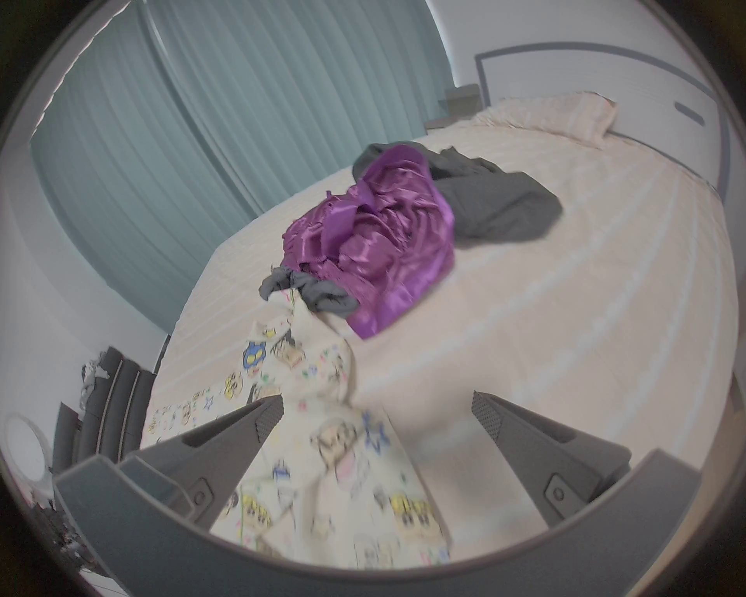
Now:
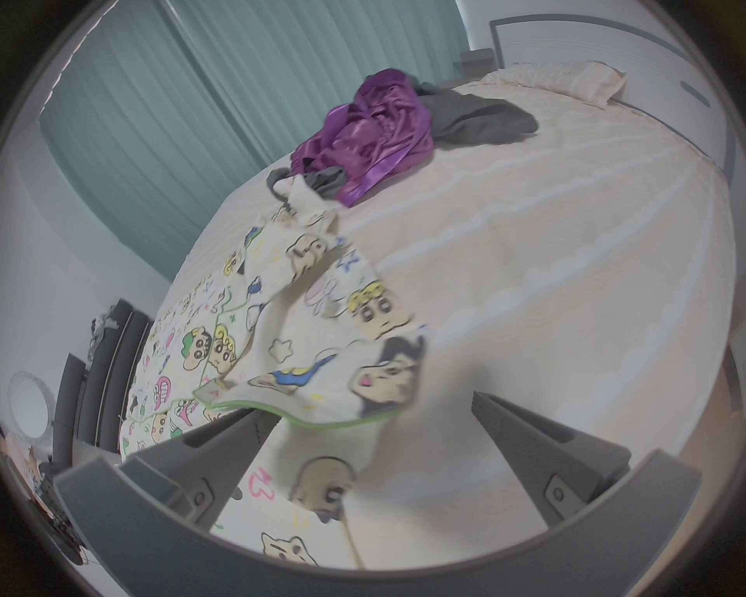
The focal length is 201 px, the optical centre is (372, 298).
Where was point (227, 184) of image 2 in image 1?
[216, 232]
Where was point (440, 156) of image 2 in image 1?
[462, 264]
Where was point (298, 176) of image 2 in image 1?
[298, 295]
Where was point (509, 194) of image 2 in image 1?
[549, 348]
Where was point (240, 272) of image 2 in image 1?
hidden
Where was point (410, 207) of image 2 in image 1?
[441, 361]
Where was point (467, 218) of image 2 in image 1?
[508, 391]
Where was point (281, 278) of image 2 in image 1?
[311, 474]
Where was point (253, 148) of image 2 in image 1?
[242, 195]
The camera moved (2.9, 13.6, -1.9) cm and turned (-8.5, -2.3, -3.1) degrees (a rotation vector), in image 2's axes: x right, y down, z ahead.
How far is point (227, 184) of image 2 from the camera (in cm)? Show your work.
Match in image 1: (216, 232)
Lens distortion: too large to triangulate
Estimated depth ≈ 119.6 cm
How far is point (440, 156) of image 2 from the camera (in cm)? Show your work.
Match in image 1: (462, 264)
Lens distortion: too large to triangulate
Estimated depth ≈ 25.4 cm
